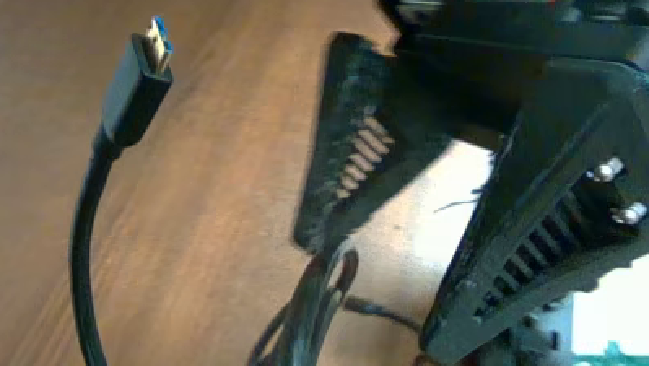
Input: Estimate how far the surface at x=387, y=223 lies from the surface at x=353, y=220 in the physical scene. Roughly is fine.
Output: roughly 29 centimetres
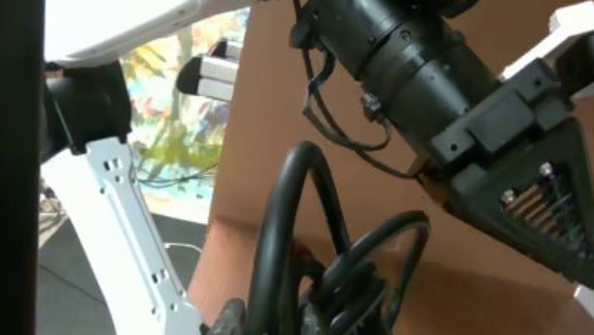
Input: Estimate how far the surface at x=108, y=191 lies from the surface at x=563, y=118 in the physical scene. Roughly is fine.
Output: roughly 34 centimetres
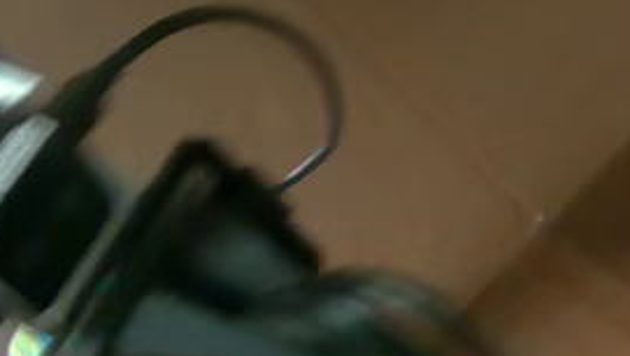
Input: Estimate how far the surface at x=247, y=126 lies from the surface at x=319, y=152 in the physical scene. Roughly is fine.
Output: roughly 10 centimetres
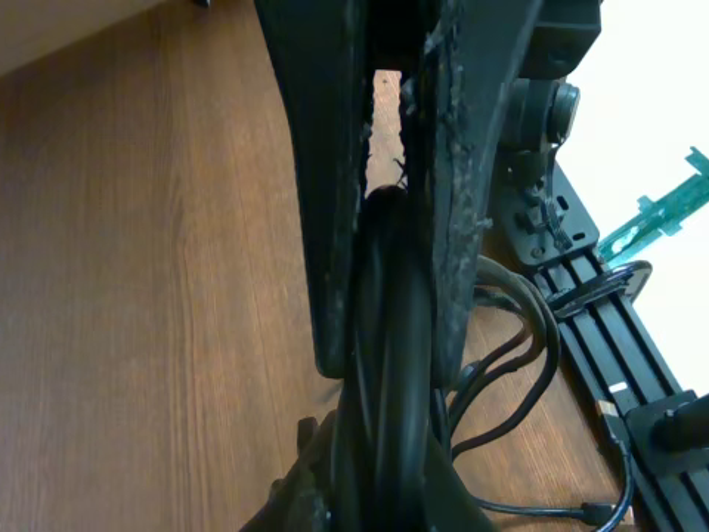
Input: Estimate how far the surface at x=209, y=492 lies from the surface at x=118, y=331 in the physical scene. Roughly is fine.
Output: roughly 21 centimetres
